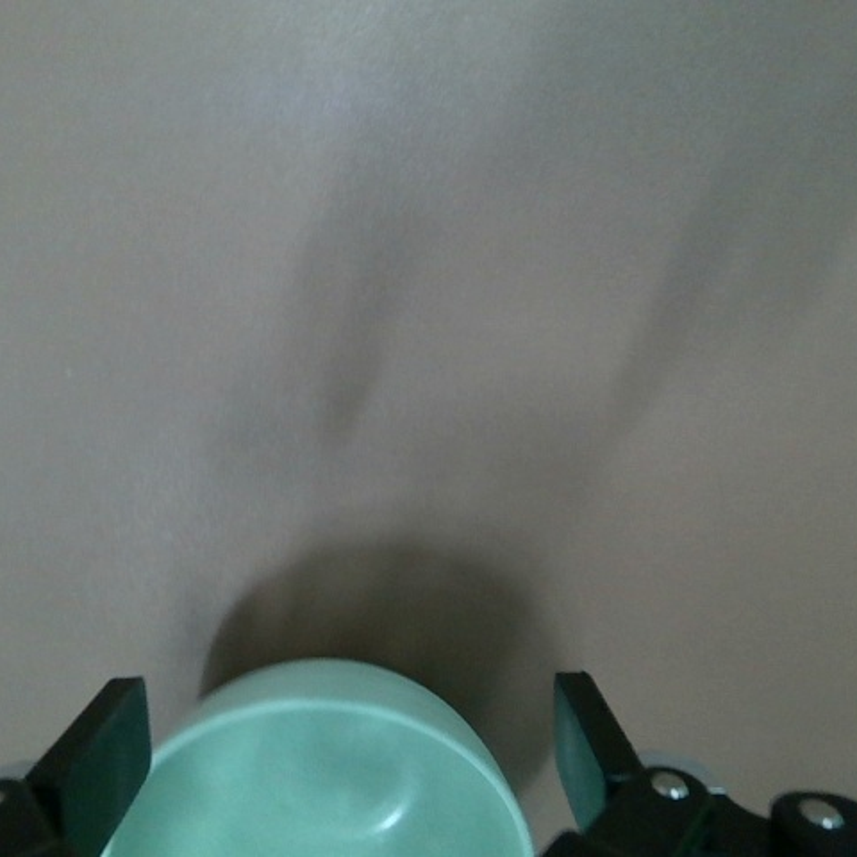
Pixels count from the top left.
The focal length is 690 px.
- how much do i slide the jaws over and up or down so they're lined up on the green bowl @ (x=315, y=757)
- Left 2 cm, then down 7 cm
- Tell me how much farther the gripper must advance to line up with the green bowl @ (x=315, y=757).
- 7 cm
